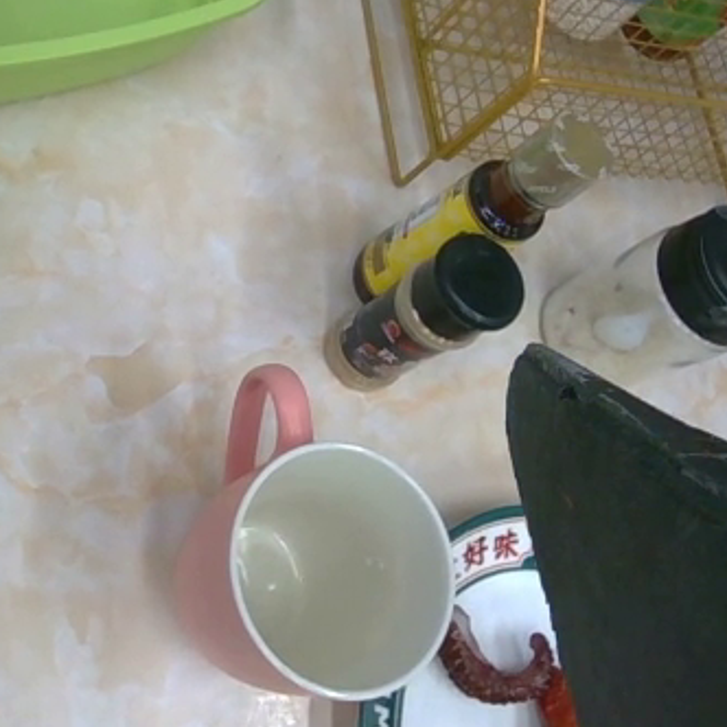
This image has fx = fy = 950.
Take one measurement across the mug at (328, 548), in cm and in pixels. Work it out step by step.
Actual span ≈ 8.3 cm
Edge pixels: (278, 690), (363, 450)
Span in the image = √((363 - 278)² + (690 - 450)²) = 255 px
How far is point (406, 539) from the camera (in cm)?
33.9
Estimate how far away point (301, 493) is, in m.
0.359
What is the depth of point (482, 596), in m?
0.429
